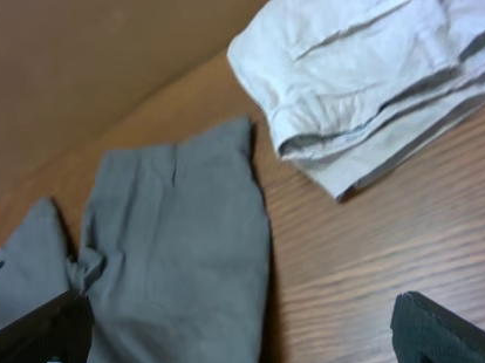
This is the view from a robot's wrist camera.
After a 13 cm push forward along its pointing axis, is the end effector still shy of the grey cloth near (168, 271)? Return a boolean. true
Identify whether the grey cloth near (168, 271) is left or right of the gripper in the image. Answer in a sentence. In the photo, the grey cloth near (168, 271) is found to the left of the gripper.
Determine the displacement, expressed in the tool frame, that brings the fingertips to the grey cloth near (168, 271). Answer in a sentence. Measured from the fingertips in the tool frame, the grey cloth near (168, 271) lies 9.2 cm left, 23.4 cm down and 30.2 cm forward.
